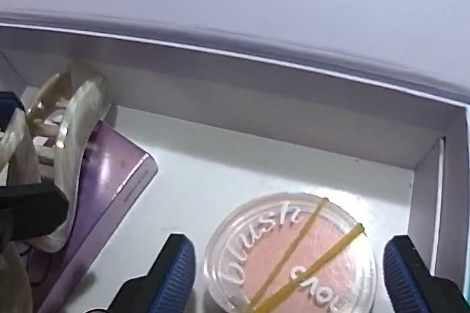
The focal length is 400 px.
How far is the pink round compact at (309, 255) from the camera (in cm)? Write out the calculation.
Physical size: about 4.0 cm
Edge pixels: (261, 307), (348, 215)
Size in pixels = sqrt((348 - 261)^2 + (307 - 215)^2) = 127 px
Distance = focal length * physical size / size in pixels = 400 * 4.0 / 127 = 12.6 cm
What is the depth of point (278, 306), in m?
0.113
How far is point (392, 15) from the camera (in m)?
0.121
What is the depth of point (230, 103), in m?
0.158
